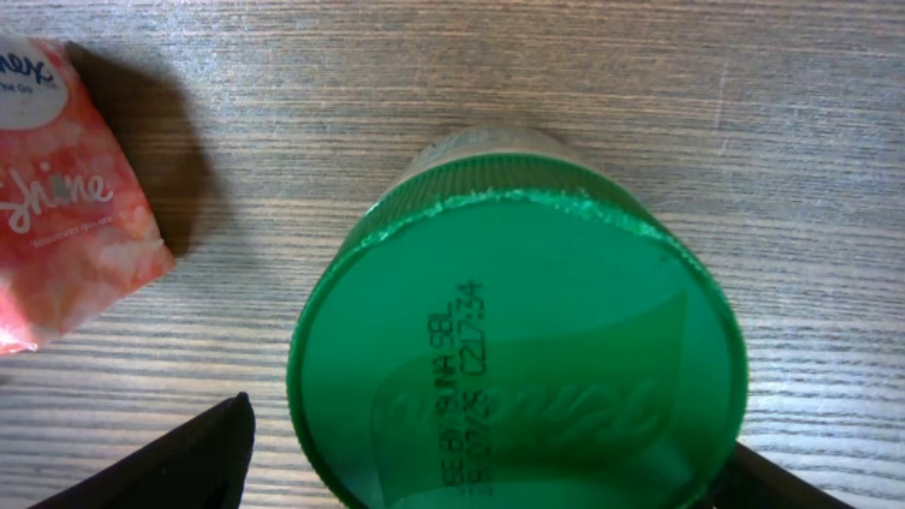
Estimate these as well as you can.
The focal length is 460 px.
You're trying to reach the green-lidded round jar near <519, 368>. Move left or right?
right
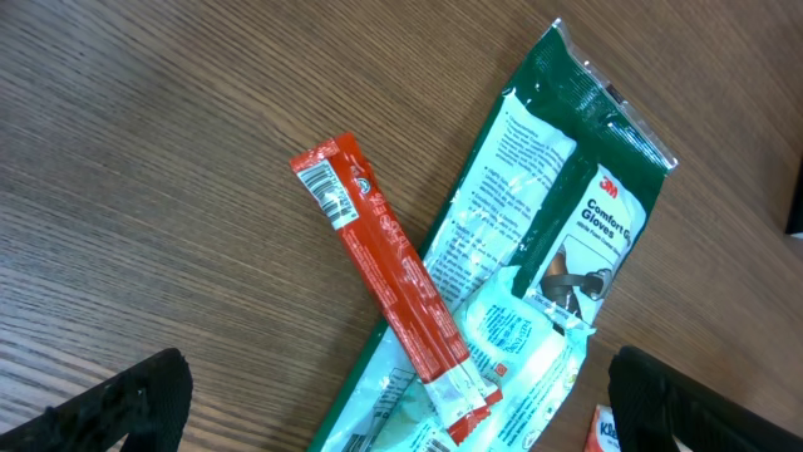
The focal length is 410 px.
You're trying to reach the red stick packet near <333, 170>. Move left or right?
left
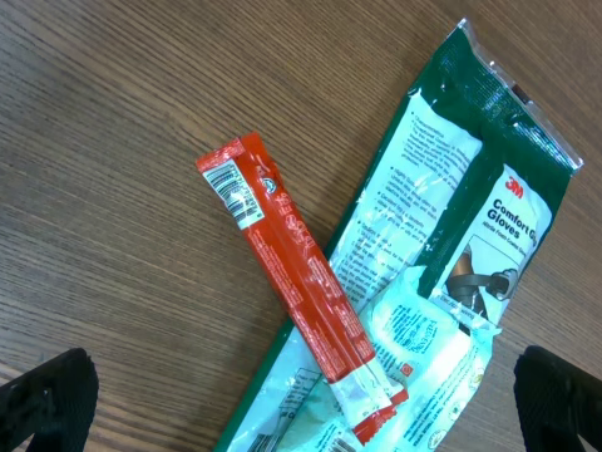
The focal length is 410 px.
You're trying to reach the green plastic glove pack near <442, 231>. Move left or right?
right
